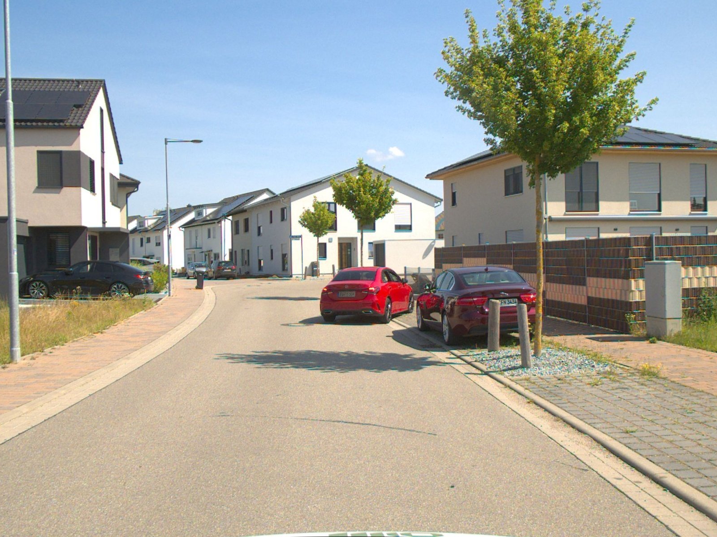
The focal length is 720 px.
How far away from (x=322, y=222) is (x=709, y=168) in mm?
23988

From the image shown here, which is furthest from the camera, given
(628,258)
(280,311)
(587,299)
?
(280,311)

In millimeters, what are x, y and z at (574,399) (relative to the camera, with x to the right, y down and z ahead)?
(2398, 1386, 8068)

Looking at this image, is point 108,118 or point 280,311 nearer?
point 280,311

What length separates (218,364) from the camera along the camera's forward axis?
11.1 meters

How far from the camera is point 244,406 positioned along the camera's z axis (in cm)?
784

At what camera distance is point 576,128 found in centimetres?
1058

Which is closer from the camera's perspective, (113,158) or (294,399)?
(294,399)

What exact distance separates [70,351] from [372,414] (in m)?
7.11

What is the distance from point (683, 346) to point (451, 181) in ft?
93.3

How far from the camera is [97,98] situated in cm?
3140

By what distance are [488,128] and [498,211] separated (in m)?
24.2

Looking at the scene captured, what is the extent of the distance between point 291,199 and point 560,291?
4036cm

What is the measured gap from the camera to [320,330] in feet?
55.6

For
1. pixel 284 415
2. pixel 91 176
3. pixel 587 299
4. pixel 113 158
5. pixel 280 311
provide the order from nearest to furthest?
1. pixel 284 415
2. pixel 587 299
3. pixel 280 311
4. pixel 91 176
5. pixel 113 158

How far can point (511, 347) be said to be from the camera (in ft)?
42.1

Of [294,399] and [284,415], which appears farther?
[294,399]

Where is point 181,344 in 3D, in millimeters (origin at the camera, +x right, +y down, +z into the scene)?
(-3426, 1406, 13954)

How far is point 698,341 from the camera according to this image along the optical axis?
12.0m

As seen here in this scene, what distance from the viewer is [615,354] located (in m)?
11.2

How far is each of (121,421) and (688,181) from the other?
3177cm

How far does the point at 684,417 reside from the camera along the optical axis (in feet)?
22.7

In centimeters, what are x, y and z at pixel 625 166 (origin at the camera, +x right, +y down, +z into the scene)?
(1180, -433, 3220)
